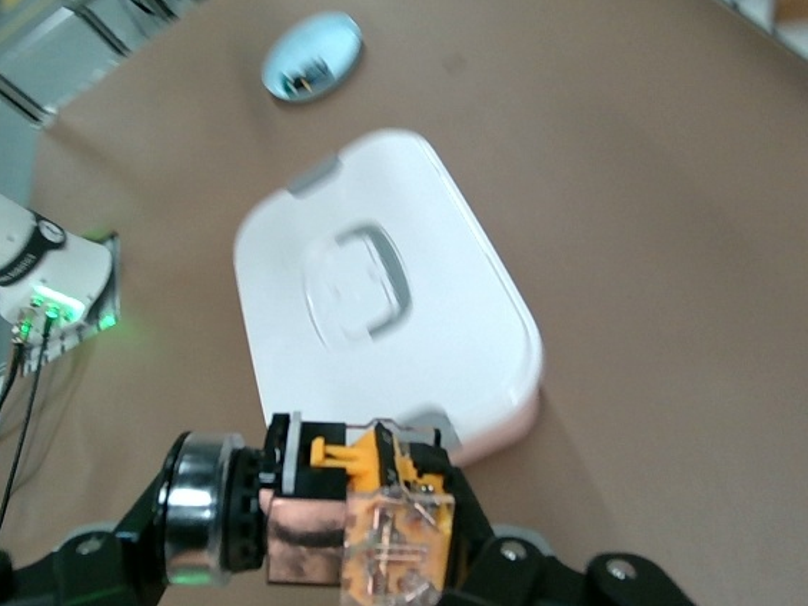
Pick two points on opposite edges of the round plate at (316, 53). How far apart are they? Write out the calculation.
Real span ≈ 18.2 cm
Opposite edges: (275, 96), (351, 20)
Apparent span = √((351 - 275)² + (96 - 20)²) = 107 px
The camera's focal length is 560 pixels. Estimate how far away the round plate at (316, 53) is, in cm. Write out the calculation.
Depth = focal length · real span / apparent span = 560 · 18.2 / 107 = 95.3 cm
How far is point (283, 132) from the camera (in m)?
0.907
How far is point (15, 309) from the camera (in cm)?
87.6
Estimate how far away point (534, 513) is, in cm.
48.6
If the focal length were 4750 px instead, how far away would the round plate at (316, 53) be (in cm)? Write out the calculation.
Depth = focal length · real span / apparent span = 4750 · 18.2 / 107 = 807.9 cm
